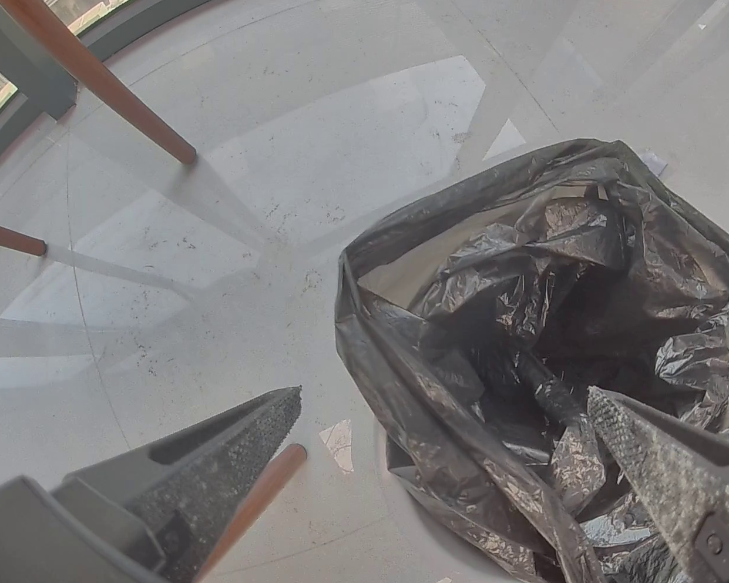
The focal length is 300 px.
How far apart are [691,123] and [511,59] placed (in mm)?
504

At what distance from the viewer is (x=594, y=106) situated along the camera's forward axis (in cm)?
39.8

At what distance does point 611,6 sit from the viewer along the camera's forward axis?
16.45 inches

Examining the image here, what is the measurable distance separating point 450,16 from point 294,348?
0.637 metres

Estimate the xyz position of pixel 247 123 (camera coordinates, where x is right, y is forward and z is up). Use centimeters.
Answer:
(-18.7, 41.4, 24.3)

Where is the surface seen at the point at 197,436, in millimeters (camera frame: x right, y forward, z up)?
(-41, 69, -35)

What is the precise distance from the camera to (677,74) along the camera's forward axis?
1.285 ft

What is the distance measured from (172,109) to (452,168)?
466 mm

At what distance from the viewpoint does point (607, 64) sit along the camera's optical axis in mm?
404

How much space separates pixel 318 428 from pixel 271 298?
6.61 inches

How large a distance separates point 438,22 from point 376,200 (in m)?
0.391

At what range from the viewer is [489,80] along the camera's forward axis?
40.9cm

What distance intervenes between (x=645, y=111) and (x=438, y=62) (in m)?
0.467

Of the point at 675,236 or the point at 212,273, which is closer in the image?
the point at 675,236

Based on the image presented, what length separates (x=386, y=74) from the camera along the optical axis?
1.362ft

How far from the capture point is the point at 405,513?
0.358 m

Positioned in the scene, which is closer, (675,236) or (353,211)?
(675,236)

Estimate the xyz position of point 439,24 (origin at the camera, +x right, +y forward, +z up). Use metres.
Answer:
(0.115, 0.423, 0.490)

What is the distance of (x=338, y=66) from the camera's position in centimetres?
41.9

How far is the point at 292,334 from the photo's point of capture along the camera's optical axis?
0.385m
